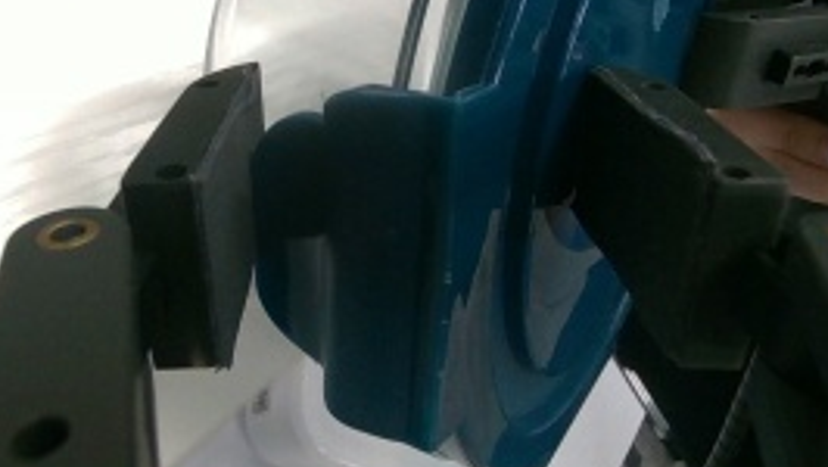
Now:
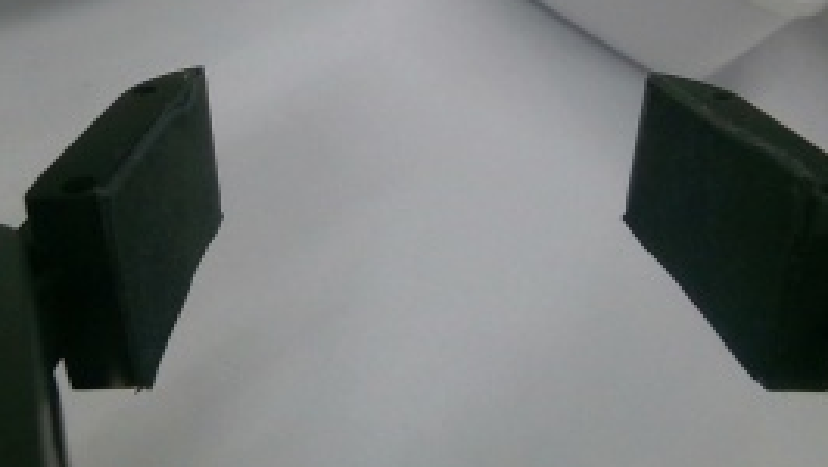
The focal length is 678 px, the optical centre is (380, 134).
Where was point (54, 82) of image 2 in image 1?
out of view
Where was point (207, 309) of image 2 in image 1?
out of view
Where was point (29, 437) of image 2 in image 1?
on the gripper
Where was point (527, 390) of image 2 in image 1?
out of view
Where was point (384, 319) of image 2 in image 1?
out of view
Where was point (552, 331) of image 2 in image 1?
out of view
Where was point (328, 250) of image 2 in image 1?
out of view
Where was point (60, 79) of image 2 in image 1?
out of view
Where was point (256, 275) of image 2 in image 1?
out of view
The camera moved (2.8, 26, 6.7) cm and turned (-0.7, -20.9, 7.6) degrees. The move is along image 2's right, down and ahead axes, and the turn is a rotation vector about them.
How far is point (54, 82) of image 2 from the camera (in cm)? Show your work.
Match in image 1: out of view, so can't triangulate
Depth ≈ 18.7 cm
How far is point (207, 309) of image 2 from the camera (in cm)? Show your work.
Match in image 1: out of view, so can't triangulate
Depth ≈ 17.1 cm
